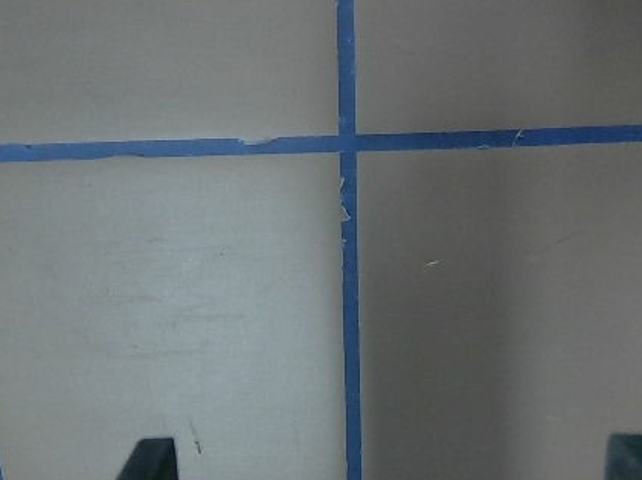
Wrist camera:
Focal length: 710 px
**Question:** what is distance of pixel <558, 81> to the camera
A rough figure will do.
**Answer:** I'd say 408 millimetres.

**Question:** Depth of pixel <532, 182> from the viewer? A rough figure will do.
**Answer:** Roughly 419 millimetres.

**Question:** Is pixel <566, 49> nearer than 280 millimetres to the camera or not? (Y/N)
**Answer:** N

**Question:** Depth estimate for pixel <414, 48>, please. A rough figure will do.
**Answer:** It's 407 millimetres away.

